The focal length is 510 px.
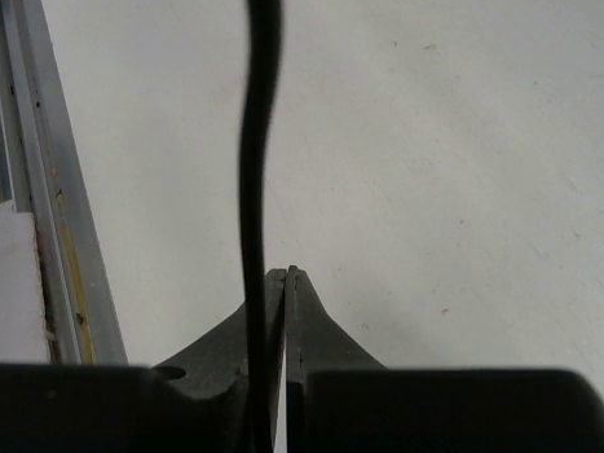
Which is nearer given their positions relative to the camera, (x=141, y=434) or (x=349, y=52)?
(x=141, y=434)

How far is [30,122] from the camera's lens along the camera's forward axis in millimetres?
336

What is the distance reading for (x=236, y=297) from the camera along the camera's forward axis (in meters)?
0.232

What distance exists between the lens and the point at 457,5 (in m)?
0.278

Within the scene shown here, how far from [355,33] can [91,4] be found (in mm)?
208

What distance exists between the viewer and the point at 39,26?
38.1 centimetres

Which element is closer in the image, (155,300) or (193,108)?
(155,300)

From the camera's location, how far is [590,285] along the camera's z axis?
0.195 metres

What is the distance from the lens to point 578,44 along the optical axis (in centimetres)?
24.6

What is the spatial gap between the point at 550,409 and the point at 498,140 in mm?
220

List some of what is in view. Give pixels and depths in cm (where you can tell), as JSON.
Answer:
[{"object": "thin black cord", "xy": [258, 102]}, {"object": "metal rail", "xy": [32, 167], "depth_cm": 31.4}]

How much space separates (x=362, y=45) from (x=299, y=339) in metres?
0.228

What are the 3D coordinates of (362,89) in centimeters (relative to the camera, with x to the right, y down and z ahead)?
(3.2, -7.2, 26.8)

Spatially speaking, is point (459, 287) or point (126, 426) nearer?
point (126, 426)

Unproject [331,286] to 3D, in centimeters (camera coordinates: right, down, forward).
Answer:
(1.3, 2.6, 22.2)

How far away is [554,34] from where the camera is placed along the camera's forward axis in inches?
9.96

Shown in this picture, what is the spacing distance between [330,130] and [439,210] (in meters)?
0.072

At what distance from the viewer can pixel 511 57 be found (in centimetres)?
25.3
